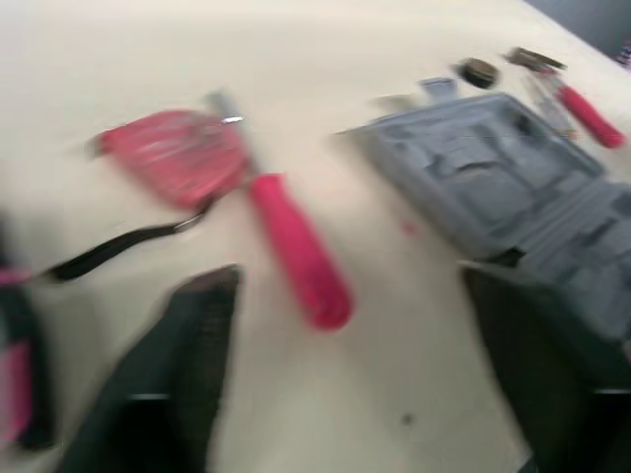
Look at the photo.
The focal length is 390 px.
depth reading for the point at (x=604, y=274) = 23.5 centimeters
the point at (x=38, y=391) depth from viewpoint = 11.4 centimeters
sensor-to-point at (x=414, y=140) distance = 26.6 centimeters
